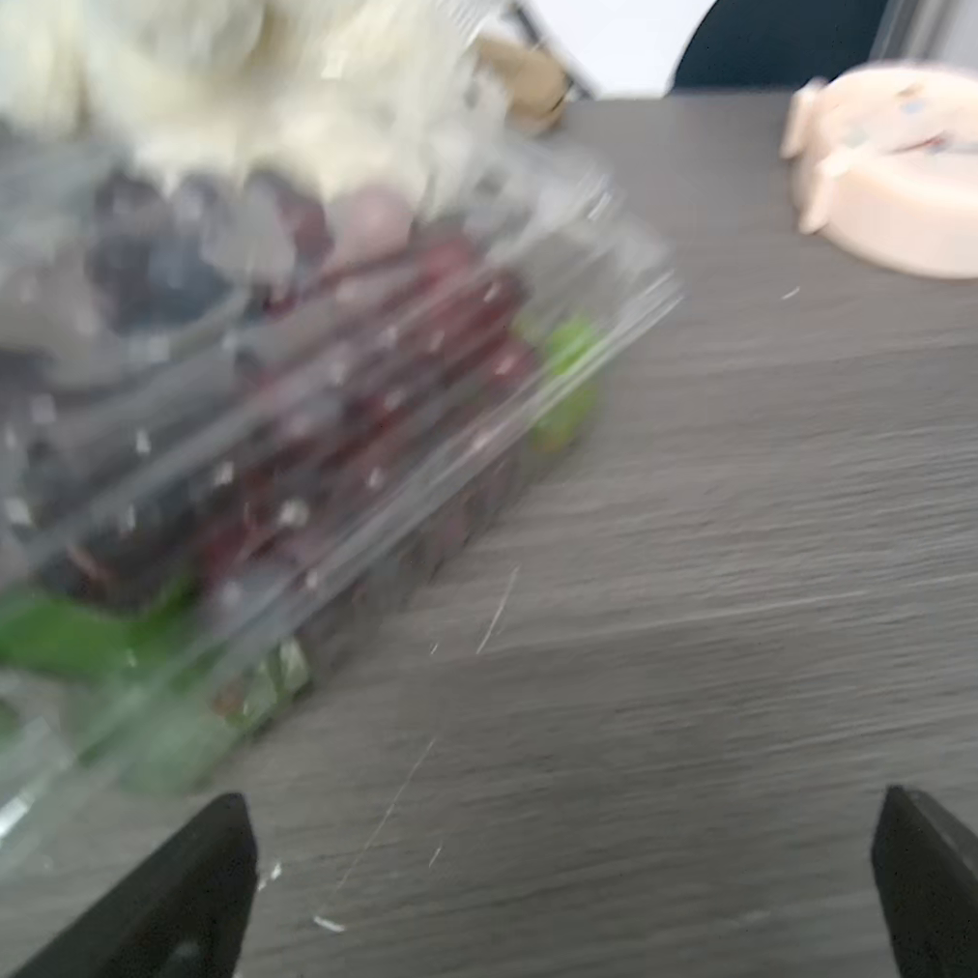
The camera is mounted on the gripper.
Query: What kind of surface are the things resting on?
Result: A grey wood-grain surface
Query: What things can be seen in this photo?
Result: A clear plastic package with dark red, green and cream contents, a pale pink round object, and dark gripper tips
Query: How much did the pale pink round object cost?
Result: I can't tell its cost from the photo.
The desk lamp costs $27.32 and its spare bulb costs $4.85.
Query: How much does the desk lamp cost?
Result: $27.32
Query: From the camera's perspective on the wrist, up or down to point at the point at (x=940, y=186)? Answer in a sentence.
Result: For the jaws to point directly at the point at (x=940, y=186), the camera frame direction is up.
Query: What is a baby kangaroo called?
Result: A joey
